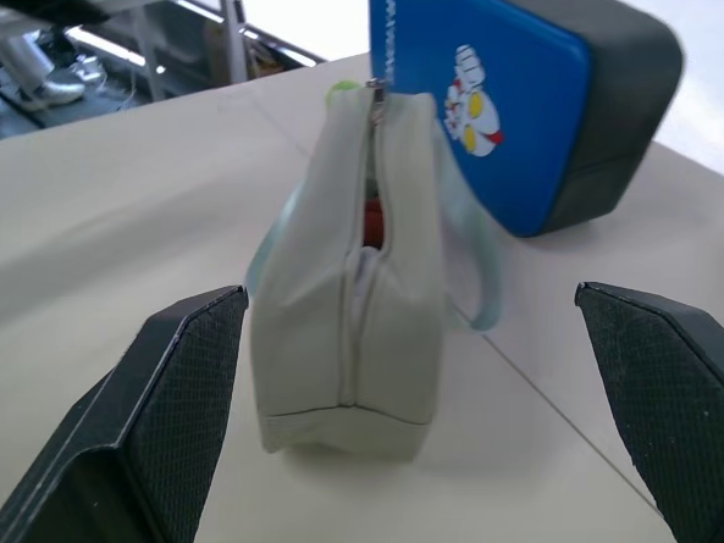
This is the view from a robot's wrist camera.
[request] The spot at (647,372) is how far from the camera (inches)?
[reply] 3.0
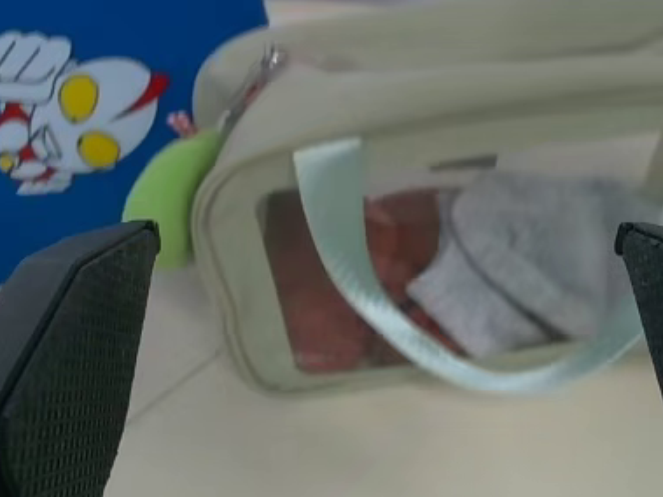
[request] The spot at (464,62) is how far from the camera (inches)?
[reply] 10.0
